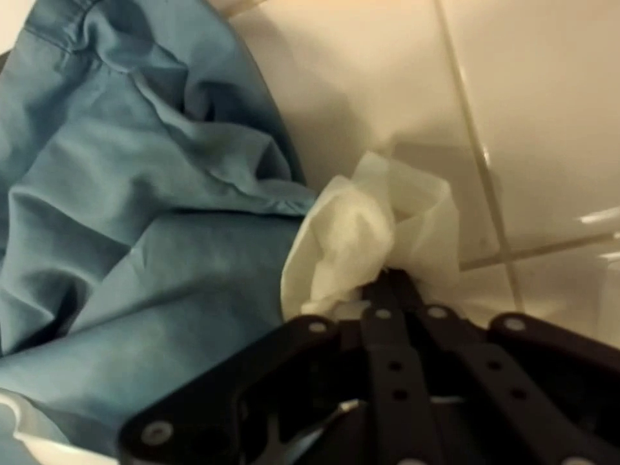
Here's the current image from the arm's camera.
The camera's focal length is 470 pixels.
the worktop at (569, 109) depth value: 14.7 cm
point (72, 325) depth value: 16.3 cm
point (470, 263) depth value: 16.4 cm
point (256, 174) depth value: 14.5 cm
the blue cloth at (135, 214) depth value: 14.6 cm
